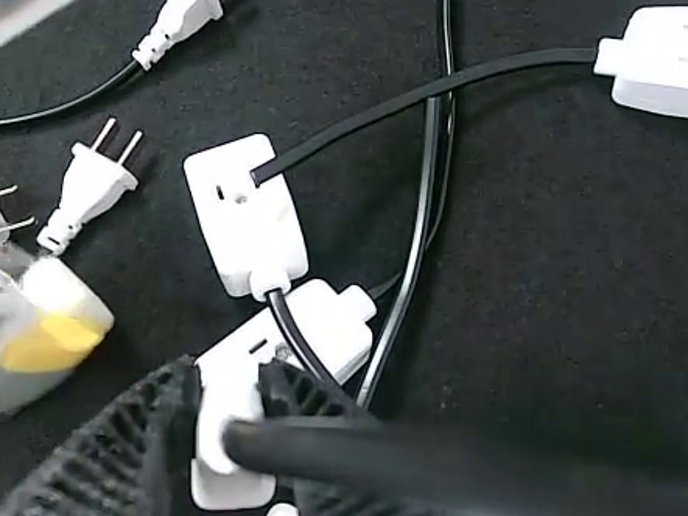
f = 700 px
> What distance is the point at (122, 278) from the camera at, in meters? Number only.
0.238
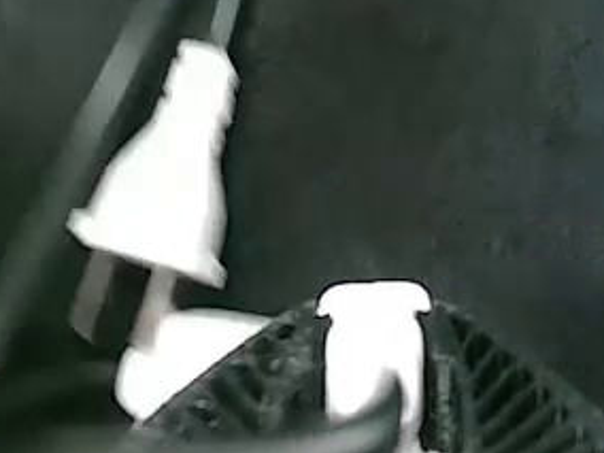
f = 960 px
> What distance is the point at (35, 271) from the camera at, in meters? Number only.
0.186
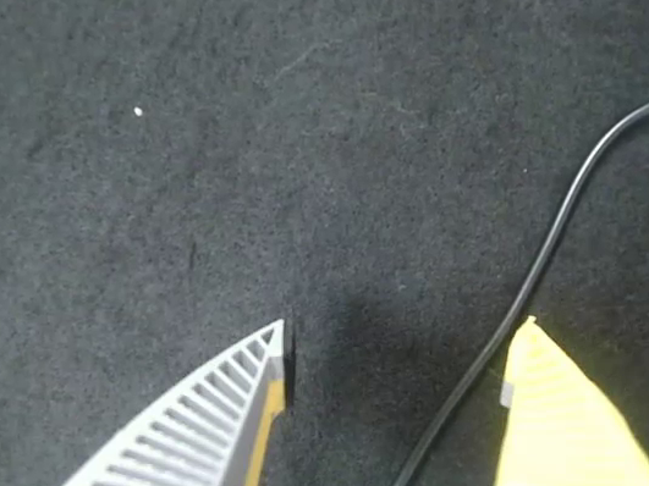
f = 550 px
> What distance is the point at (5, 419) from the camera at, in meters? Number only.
0.151
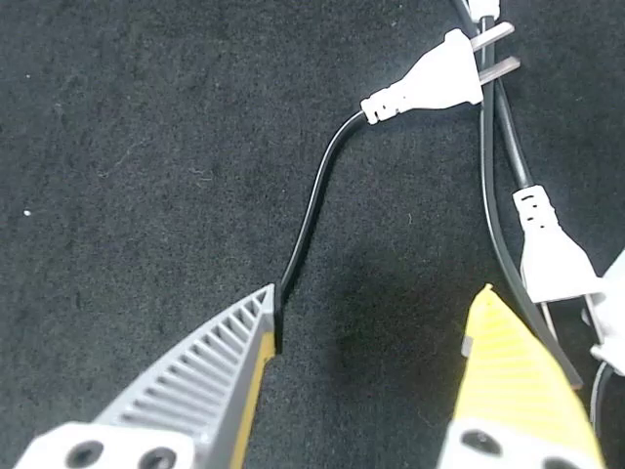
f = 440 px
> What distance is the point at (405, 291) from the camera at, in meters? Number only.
0.155
